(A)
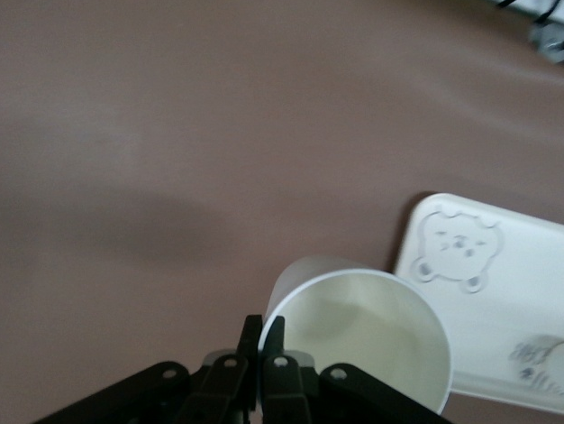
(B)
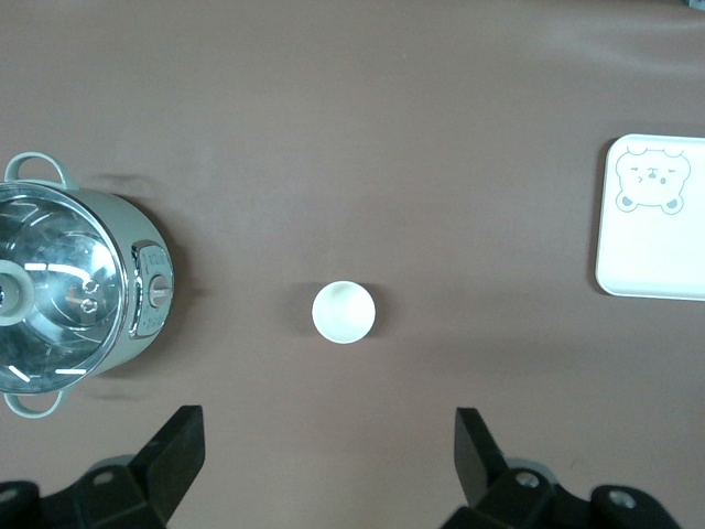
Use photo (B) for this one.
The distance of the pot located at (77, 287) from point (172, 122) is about 25.5 centimeters.
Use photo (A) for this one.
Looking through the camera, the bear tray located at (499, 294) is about 40.7 centimeters away.
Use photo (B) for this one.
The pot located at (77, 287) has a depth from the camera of 54.3 centimeters.
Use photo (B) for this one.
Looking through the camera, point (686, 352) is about 60.4 centimeters away.
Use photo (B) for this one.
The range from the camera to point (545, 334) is 60.7 centimeters.
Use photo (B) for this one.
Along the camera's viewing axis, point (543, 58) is 58.4 centimeters out.
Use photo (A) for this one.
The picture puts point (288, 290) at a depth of 15.1 centimeters.
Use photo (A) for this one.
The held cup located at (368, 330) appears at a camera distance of 20.7 centimeters.
